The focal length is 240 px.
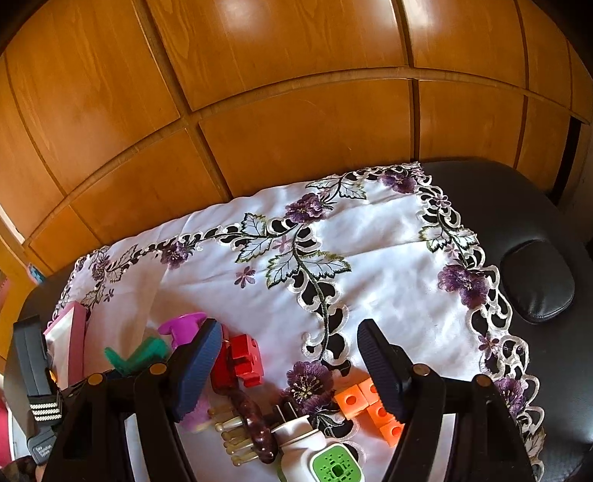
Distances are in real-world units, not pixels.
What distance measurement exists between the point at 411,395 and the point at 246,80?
40.6 centimetres

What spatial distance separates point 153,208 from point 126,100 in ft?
0.796

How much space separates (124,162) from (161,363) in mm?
447

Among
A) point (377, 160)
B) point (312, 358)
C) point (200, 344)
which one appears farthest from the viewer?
point (377, 160)

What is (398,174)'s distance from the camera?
13.49 inches

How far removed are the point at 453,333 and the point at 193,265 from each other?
32.3 cm

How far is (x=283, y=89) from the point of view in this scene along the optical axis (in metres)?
0.318

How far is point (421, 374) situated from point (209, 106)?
0.416 metres

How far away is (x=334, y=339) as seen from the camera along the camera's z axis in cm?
19.7

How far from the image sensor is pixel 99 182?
1.181ft

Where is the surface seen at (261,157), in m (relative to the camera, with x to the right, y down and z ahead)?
(-0.062, -0.150, 0.399)

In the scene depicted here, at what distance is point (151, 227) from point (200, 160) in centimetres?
20.9

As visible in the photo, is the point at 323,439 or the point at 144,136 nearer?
the point at 323,439

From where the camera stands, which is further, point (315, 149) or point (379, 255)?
point (315, 149)

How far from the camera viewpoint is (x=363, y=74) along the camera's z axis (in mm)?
307

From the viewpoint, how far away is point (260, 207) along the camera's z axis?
352 millimetres

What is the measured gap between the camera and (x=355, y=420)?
14.0cm

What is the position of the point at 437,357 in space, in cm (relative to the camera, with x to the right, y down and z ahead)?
(12.5, 9.8, 15.9)

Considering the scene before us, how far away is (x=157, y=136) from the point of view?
1.098 feet

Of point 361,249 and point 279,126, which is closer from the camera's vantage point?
point 361,249

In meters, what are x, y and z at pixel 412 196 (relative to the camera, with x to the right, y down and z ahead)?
(0.162, -0.064, 0.296)

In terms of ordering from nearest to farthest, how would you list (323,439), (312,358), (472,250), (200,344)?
(200,344) < (323,439) < (312,358) < (472,250)

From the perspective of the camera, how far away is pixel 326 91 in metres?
0.326
